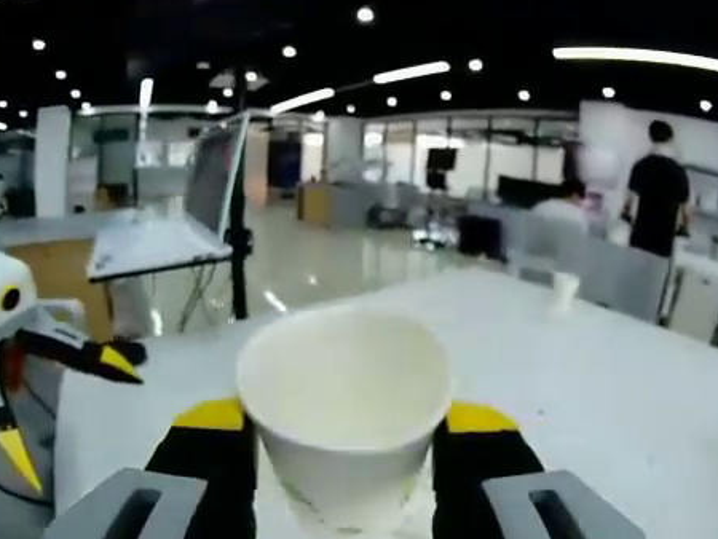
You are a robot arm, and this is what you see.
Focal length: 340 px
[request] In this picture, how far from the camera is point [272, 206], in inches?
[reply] Around 236.4 inches.
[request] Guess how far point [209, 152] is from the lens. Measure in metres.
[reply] It's 0.662 metres away.
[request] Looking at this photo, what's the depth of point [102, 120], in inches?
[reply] Point [102, 120] sits about 171.3 inches away.
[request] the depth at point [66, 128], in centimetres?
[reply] 398.9 centimetres or so.
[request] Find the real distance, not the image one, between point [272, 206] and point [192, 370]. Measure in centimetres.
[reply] roughly 585.7 centimetres
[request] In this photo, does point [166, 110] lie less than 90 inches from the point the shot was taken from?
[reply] no
